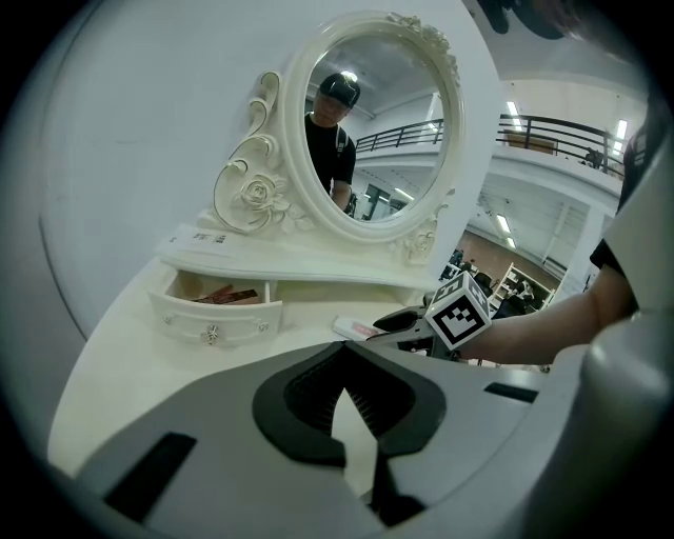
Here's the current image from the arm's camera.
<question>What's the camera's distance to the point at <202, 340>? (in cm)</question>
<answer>15.1 centimetres</answer>
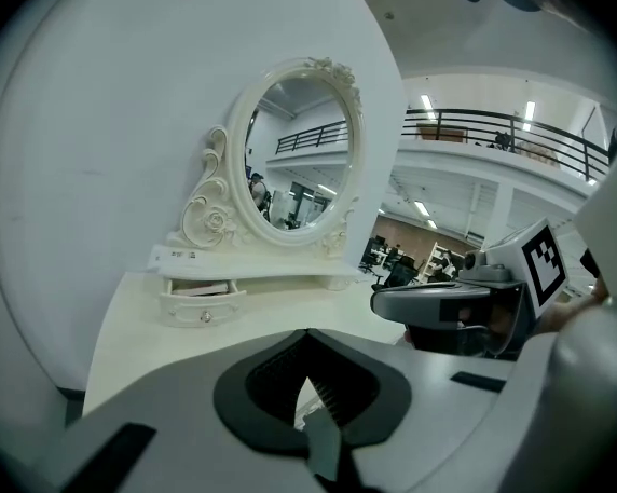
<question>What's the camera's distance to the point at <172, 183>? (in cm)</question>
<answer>32.9 centimetres</answer>
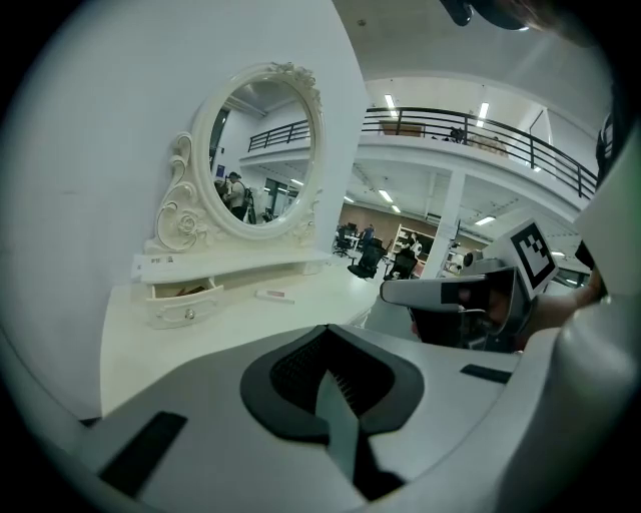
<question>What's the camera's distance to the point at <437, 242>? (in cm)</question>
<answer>204.5 centimetres</answer>
